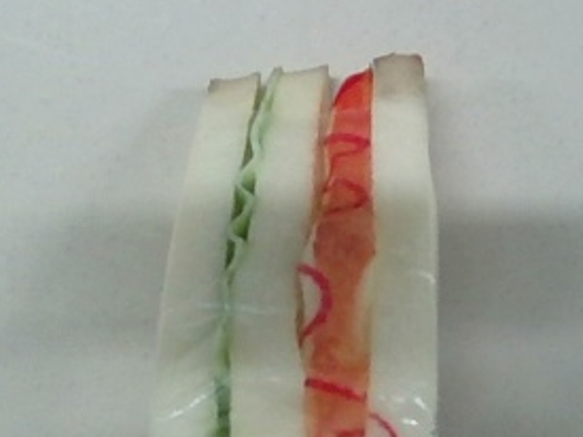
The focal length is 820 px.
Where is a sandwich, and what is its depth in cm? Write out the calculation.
Pixel: (302, 368)
Opposite edges: (151, 424), (435, 424)
Apparent size = 435 − 151 = 284 px
Real size ≈ 4.8 cm
Distance from the camera = focal length × real size ÷ apparent size = 820 × 4.8 ÷ 284 = 13.9 cm
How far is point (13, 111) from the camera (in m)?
0.19
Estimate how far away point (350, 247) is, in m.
0.15
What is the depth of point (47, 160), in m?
0.19
